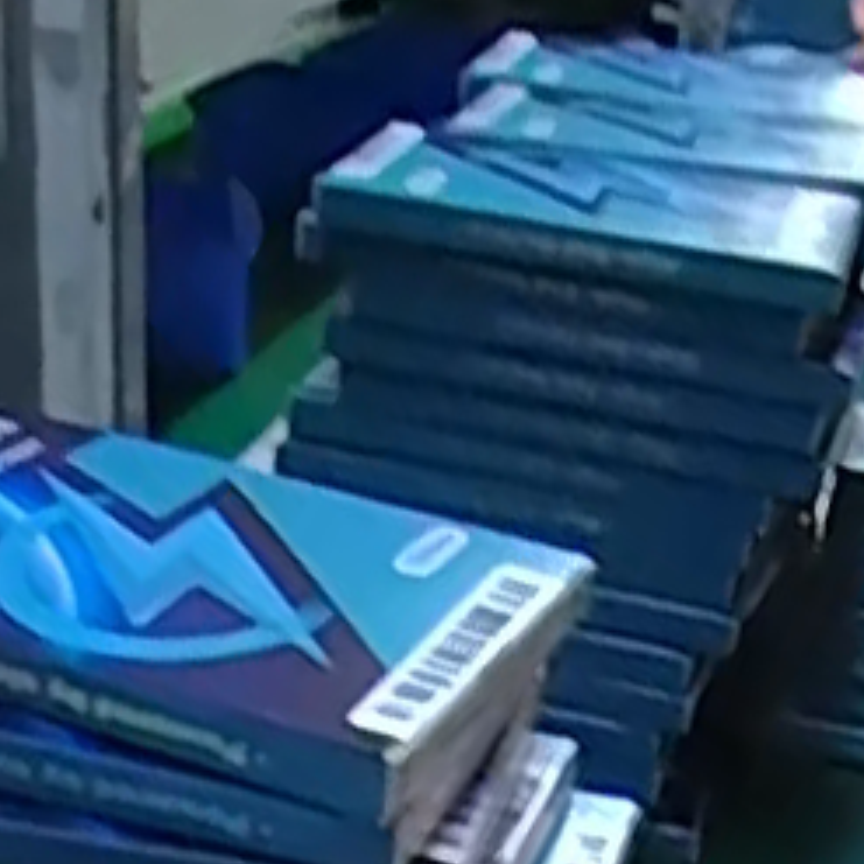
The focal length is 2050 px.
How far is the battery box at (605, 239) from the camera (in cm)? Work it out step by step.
Edge pixels: (321, 172), (853, 259)
True size ≈ 14.0 cm
Size in the image = √((853 − 321)² + (259 − 172)²) = 539 px
Depth = focal length × true size ÷ size in the image = 2050 × 14.0 ÷ 539 = 53.2 cm
